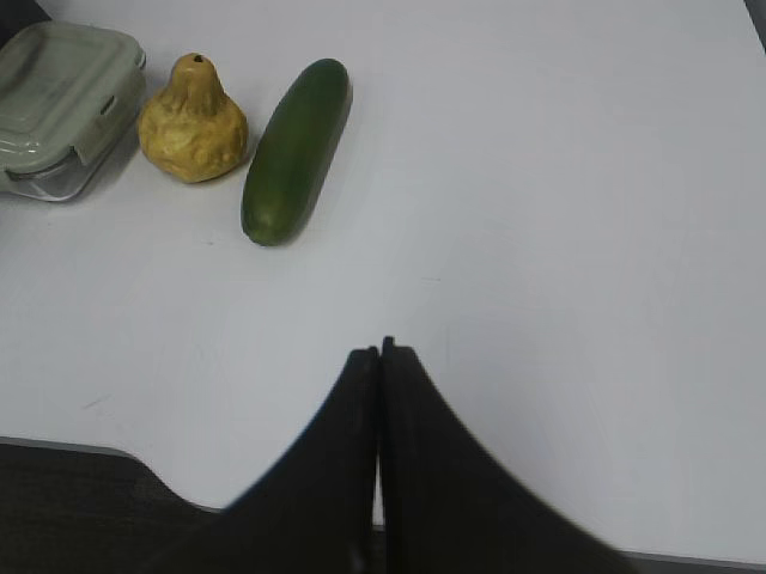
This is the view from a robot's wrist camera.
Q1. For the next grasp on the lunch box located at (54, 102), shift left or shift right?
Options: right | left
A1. left

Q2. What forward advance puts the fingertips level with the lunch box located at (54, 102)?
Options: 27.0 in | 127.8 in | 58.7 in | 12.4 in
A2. 12.4 in

